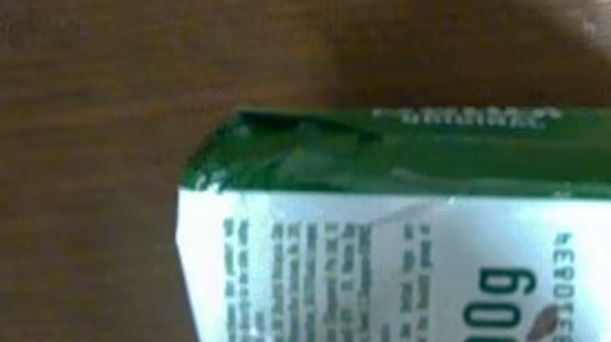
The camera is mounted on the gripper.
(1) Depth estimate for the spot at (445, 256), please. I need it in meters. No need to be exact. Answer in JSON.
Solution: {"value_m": 0.06}
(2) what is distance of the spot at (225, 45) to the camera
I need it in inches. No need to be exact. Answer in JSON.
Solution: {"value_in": 4}
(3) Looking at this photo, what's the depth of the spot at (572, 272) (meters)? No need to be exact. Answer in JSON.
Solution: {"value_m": 0.06}
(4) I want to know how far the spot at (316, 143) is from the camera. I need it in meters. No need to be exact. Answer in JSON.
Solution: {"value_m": 0.07}
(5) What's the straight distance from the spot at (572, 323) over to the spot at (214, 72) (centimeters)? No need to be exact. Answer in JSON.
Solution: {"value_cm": 5}
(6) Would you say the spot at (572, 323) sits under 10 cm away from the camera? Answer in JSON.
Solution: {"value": true}
